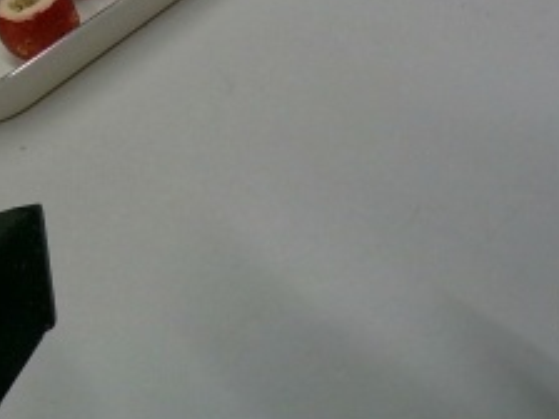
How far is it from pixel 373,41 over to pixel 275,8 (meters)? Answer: roughly 0.043 meters
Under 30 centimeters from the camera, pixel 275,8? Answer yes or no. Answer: yes
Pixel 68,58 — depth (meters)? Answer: The camera is 0.188 meters from pixel 68,58.
